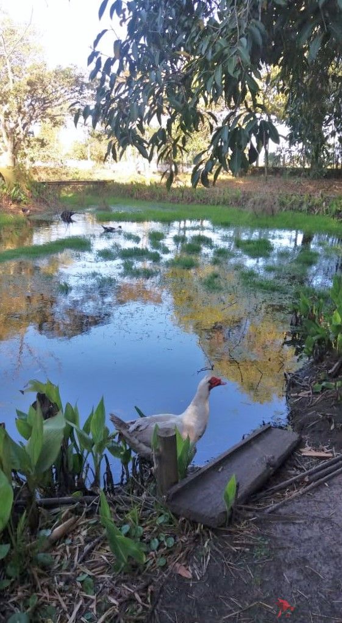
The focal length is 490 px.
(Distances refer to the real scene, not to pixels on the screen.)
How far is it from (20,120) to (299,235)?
65.3 ft

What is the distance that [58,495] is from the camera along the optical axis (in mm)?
3031

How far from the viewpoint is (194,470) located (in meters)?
3.55

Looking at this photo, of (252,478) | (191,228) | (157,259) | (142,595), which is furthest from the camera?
(191,228)

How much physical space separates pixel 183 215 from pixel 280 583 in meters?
15.2

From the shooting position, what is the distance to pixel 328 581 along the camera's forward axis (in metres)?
2.30

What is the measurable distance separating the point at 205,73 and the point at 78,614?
2.80 m

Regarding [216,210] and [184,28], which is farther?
[216,210]

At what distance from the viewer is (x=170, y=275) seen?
9.30 m

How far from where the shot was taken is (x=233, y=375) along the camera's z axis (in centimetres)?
530

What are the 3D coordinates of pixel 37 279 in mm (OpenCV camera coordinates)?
(-2384, -572, 8727)

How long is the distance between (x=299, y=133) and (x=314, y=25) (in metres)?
3.30

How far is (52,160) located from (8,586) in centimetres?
3075

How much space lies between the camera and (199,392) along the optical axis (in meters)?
3.95

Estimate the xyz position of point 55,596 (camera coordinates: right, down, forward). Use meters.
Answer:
(-0.55, 1.34, 2.30)

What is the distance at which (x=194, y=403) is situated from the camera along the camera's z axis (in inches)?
154

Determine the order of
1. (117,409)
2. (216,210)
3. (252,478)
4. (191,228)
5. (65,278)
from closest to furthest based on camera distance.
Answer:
(252,478), (117,409), (65,278), (191,228), (216,210)

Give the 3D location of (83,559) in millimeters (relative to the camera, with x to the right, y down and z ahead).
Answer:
(-446, 1270, 2498)

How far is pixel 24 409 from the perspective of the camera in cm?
453

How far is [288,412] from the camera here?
4.56 m

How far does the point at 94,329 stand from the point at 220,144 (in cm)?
434

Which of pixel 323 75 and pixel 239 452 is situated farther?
pixel 323 75

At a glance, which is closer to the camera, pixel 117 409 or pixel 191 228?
pixel 117 409
